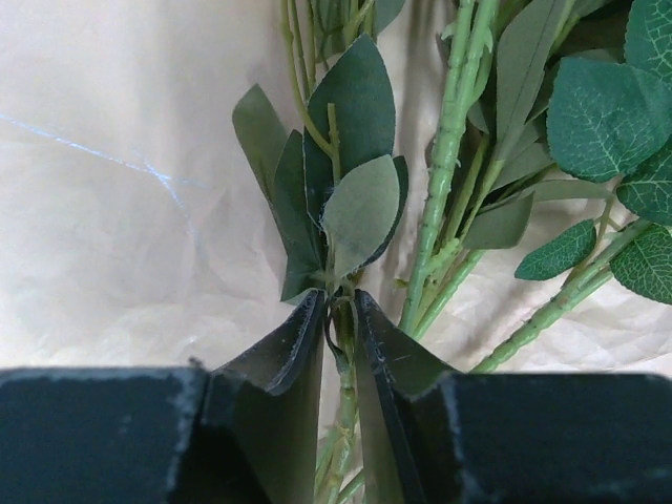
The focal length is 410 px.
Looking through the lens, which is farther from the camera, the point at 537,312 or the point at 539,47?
the point at 537,312

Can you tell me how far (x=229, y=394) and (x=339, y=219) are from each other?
9.7 centimetres

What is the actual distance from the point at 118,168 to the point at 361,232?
4.12 inches

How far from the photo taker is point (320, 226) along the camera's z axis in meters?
0.137

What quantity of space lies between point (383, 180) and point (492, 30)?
2.09 inches

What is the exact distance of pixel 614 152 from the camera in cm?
12.2

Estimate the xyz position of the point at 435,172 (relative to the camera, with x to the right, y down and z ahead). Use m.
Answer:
(0.028, -0.025, 0.124)

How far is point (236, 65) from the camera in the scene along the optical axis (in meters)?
0.155

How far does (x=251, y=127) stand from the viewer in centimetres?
15.0

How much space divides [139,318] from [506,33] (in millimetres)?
167

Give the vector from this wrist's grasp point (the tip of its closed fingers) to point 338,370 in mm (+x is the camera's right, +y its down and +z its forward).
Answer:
(0, 26, 4)

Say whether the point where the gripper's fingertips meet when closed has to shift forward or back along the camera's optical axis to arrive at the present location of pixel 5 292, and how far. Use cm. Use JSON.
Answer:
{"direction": "forward", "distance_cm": 2.5}

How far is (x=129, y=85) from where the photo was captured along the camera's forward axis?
0.526 feet

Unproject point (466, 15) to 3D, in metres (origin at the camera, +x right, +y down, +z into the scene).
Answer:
(0.036, -0.069, 0.116)

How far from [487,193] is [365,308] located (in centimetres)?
5.6

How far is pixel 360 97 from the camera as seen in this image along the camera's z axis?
129mm

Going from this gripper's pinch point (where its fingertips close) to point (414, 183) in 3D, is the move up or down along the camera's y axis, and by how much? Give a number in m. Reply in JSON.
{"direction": "up", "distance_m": 0.043}

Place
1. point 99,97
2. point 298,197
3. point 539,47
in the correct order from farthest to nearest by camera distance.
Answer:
point 99,97, point 298,197, point 539,47

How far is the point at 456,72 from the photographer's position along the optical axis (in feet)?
0.388

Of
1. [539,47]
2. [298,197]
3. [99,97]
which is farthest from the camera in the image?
[99,97]

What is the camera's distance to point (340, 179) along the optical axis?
134 millimetres

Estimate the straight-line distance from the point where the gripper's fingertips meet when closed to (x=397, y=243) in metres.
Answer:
0.032

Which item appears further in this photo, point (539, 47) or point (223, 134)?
point (223, 134)

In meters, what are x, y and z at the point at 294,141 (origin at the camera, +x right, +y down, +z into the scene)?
(-0.015, -0.038, 0.137)

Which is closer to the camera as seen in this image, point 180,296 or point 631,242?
point 631,242

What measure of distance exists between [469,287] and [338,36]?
102 mm

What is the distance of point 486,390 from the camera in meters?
0.033
